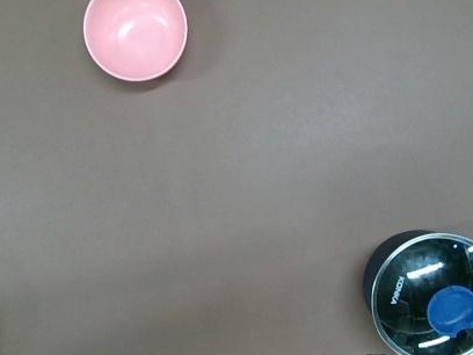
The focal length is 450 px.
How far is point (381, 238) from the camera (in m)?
0.643
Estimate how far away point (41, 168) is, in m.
0.647
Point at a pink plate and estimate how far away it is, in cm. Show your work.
Location: (136, 28)
Edges: (84, 28), (187, 28)
Span in the image = 187 - 84 = 103 px
Physical span ~ 13.7 cm
Distance from the camera = focal length * physical span / span in the image = 450 * 13.7 / 103 = 59.9 cm
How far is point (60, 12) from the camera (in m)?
0.636
